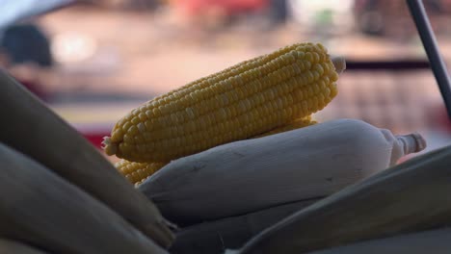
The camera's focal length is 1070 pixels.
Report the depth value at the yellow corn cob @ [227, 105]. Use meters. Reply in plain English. The distance from the camera to the yellow corn cob @ [227, 105] is 0.767 m.
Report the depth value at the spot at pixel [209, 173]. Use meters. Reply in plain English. The distance from the camera to the spot at pixel [209, 173] is 0.706 m.
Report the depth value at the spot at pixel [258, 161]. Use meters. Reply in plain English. The distance from the camera to the spot at pixel [258, 161] is 0.712 m.
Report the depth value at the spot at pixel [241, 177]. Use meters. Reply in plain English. The distance from the camera to the spot at pixel [241, 177] is 0.707 m.
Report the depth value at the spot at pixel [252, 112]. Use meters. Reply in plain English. The distance from the camera to the spot at pixel [252, 112] is 0.769 m.
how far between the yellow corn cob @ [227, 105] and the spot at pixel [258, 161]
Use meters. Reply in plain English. The Euclidean distance from the yellow corn cob @ [227, 105] to the spot at pixel [258, 161] measures 0.070 m.
